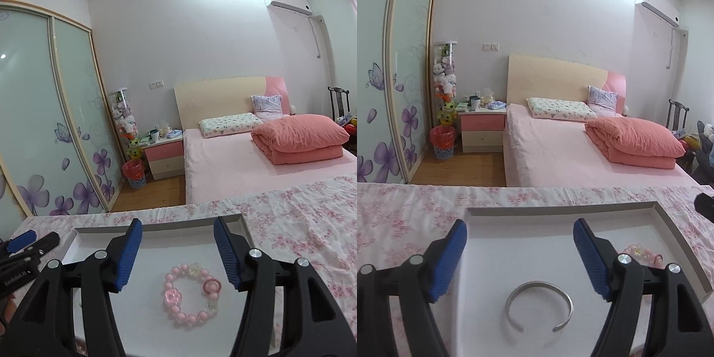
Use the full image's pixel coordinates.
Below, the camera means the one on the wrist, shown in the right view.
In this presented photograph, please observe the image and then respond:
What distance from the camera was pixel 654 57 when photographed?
6.126 feet

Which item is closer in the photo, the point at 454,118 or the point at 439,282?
the point at 439,282

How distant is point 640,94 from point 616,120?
1.528 metres

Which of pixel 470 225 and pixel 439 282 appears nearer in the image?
pixel 439 282

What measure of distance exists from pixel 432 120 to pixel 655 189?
2.202 meters

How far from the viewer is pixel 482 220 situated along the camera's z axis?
0.785 feet

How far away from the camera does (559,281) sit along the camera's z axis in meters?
0.196

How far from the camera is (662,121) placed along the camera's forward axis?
2.507m

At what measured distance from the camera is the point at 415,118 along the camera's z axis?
1422mm

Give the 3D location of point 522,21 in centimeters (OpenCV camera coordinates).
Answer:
(-9.5, -166.7, 147.0)

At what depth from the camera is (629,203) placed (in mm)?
284

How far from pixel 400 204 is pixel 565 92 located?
2069 millimetres

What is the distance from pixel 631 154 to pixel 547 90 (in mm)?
1250

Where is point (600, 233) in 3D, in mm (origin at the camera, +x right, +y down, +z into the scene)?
(98, 83, 264)

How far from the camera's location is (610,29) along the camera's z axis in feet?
5.306

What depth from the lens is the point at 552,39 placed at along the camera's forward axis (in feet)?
5.391

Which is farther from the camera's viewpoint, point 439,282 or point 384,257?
point 384,257

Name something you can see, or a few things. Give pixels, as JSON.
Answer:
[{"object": "metal cuff bangle", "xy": [538, 305]}, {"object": "pink beaded bracelet", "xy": [641, 253]}, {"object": "white tray", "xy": [679, 244]}]
